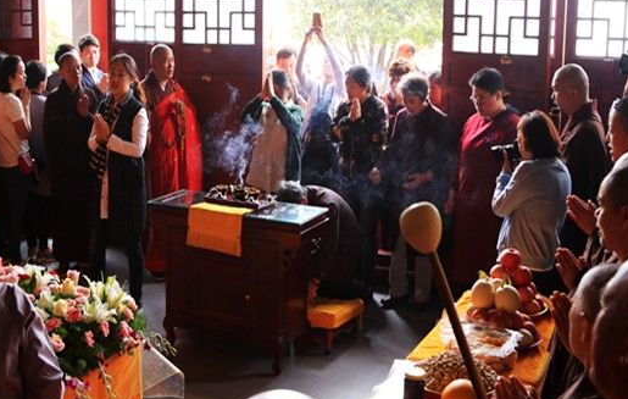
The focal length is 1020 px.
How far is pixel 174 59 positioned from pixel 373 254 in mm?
2576

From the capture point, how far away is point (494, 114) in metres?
6.91

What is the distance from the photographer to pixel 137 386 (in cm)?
378

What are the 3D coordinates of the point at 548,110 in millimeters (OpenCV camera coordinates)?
(1610, -609, 7319)

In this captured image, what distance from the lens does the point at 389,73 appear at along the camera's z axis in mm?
7939

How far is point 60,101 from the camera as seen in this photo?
756cm

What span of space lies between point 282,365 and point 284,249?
2.39ft

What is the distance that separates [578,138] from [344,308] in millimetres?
1698

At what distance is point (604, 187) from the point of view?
2839 millimetres

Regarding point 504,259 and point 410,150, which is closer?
point 504,259

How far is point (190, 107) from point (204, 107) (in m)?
0.30

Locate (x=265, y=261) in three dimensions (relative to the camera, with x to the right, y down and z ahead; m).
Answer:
(-0.28, 0.35, 5.79)

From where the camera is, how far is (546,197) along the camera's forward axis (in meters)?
5.25

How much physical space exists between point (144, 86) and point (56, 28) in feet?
27.5

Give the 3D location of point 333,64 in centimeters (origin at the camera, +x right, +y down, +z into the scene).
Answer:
(14, -100, 775)

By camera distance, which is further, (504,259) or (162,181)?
(162,181)

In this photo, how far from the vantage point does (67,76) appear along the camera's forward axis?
24.6 ft

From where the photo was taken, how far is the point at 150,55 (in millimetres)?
7920

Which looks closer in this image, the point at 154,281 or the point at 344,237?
the point at 344,237

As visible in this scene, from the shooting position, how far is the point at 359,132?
7217 mm

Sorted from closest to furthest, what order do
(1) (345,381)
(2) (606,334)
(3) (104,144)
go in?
(2) (606,334), (1) (345,381), (3) (104,144)

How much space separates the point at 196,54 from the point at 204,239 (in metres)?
3.01

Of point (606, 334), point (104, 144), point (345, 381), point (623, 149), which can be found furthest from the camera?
point (104, 144)
